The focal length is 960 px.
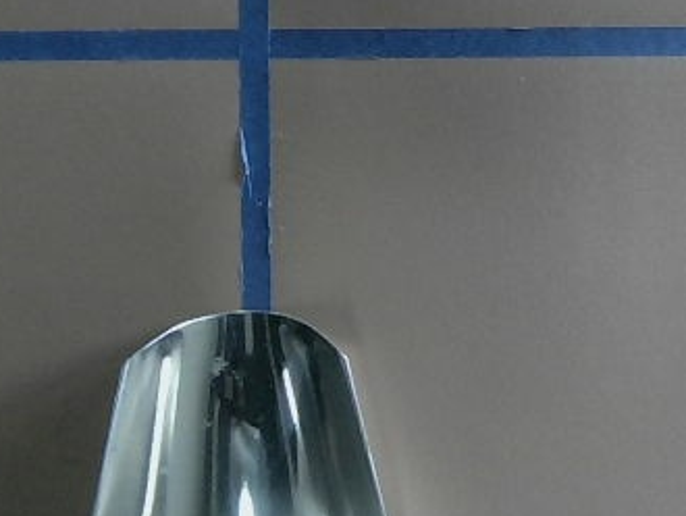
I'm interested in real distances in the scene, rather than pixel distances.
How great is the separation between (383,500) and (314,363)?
5.3 cm

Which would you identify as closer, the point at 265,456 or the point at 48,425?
the point at 265,456

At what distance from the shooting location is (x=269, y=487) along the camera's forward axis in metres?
0.309

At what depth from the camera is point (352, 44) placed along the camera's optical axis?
323mm

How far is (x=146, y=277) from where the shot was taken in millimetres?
329

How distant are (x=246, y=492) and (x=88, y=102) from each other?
0.452 ft

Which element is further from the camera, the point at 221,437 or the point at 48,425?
the point at 48,425

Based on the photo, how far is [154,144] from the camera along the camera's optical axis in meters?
0.327

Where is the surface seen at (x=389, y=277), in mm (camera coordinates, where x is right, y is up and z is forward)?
(16, -7, 324)

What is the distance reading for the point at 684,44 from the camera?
1.038 ft

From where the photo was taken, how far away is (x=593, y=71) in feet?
1.045

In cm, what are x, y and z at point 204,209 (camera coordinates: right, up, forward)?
(-4.6, 1.6, 32.7)

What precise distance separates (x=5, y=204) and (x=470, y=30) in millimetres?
166

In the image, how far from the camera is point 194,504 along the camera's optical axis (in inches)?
12.09

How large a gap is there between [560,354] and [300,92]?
0.125 metres

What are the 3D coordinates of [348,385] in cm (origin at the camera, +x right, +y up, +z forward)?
(0.2, -4.2, 31.8)

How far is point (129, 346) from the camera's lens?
1.083 feet

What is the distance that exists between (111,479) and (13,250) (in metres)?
0.084

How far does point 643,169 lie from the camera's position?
31.9cm

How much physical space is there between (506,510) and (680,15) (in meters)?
0.179
